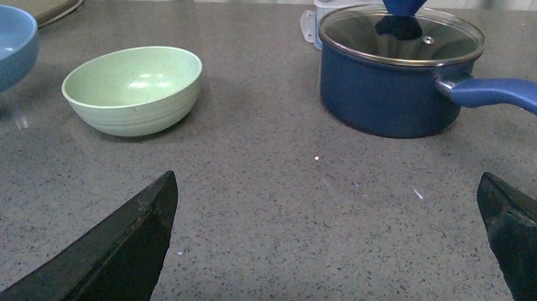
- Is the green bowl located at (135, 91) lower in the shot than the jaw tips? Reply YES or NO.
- NO.
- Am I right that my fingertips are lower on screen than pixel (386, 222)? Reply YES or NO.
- NO.
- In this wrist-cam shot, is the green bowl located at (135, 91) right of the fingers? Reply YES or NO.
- NO
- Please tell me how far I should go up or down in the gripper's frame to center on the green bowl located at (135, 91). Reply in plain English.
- The gripper's vertical error to the green bowl located at (135, 91), expressed in its own frame, is 0.137 meters down.
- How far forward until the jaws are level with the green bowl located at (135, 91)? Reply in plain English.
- Depth-wise, along the approach, the green bowl located at (135, 91) lies in front of the fingers by 0.301 meters.
